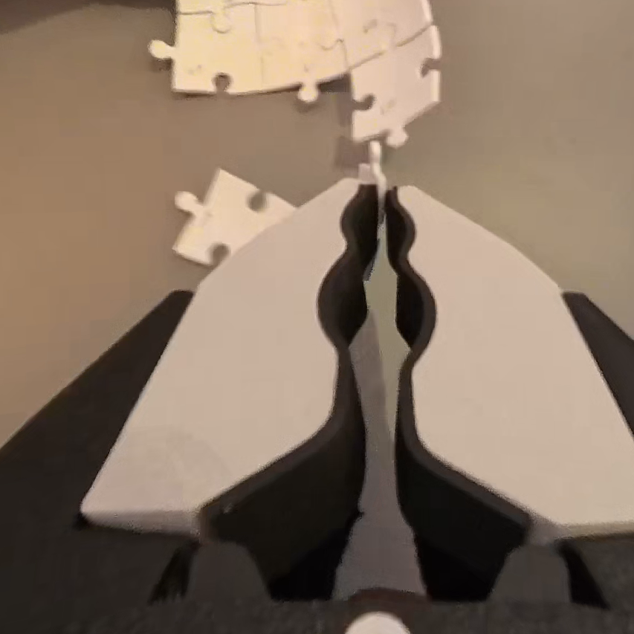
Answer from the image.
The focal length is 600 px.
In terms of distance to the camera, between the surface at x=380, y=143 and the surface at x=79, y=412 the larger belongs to the surface at x=380, y=143.
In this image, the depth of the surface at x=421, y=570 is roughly 16.9 centimeters.
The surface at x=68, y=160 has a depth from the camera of 18.6 centimeters.
